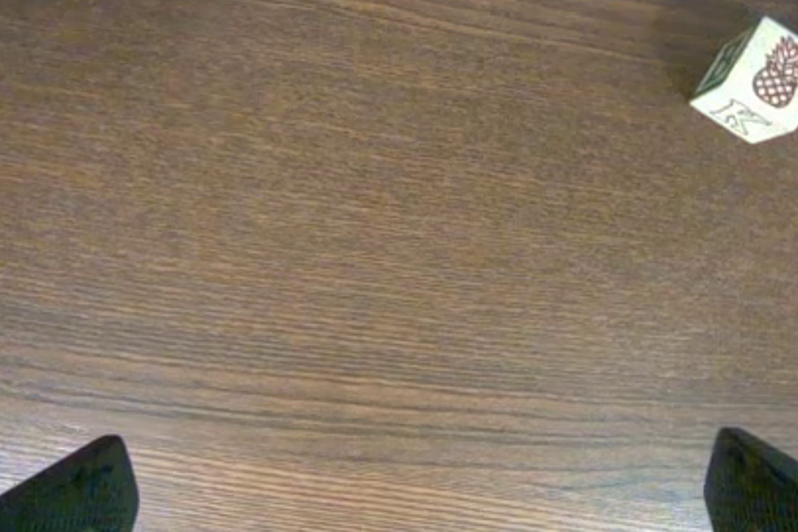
pointing at the pale block at pixel [767, 75]: required horizontal and vertical move
Answer: 120 mm to the right / 27 mm up
How far forward must the end effector still travel before its fingertips draw level with the pale block at pixel [767, 75]?
Answer: 155 mm
